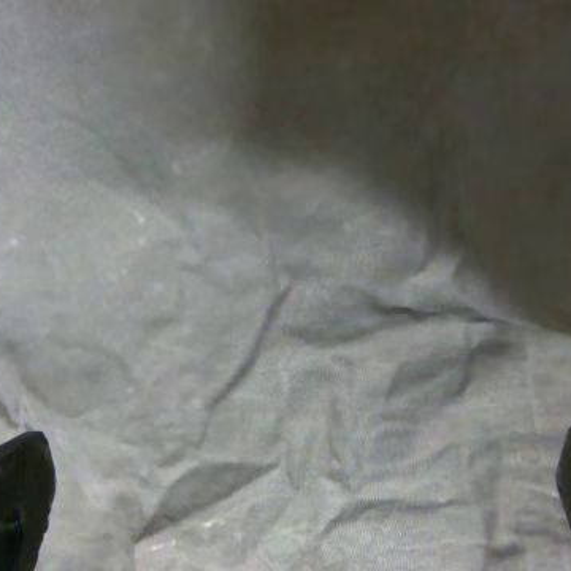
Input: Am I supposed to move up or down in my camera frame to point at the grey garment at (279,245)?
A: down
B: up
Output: B
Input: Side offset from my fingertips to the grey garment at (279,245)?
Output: Left 0.7cm.
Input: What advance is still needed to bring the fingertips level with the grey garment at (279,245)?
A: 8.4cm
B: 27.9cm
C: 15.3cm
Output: A
